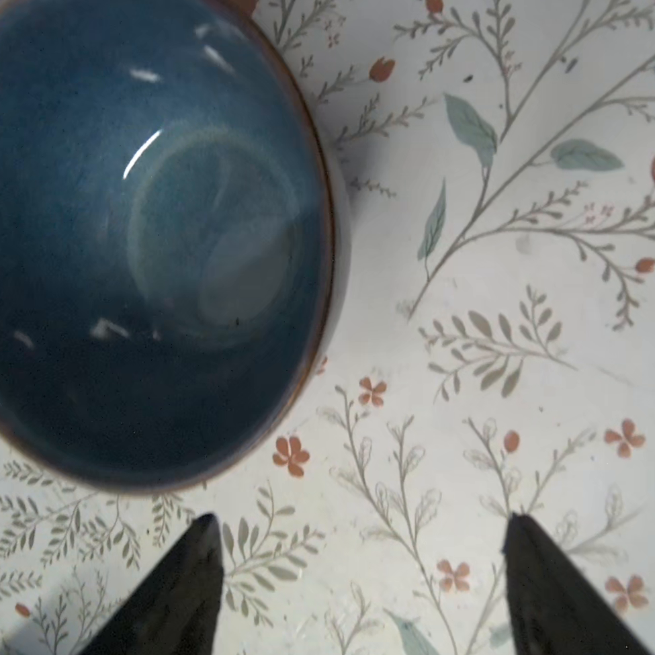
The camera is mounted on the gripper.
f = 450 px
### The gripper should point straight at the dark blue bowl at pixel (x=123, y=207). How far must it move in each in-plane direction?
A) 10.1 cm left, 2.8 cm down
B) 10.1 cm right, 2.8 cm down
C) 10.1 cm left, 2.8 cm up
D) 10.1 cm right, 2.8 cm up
C

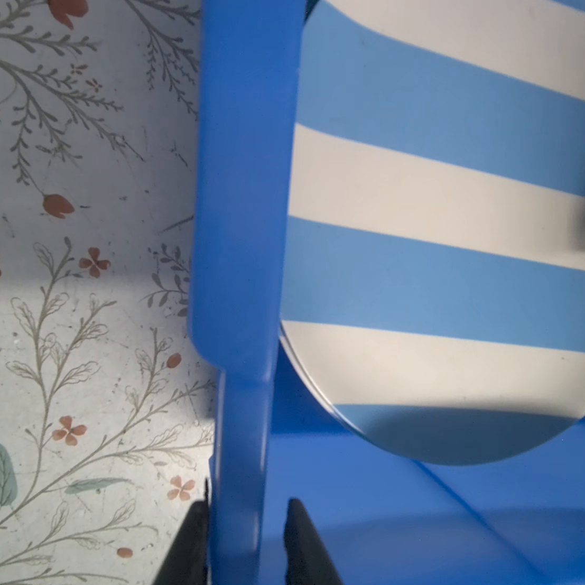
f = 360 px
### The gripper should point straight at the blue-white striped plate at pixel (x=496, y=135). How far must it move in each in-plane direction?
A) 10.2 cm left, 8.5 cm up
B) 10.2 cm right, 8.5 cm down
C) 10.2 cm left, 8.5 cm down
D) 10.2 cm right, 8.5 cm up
D

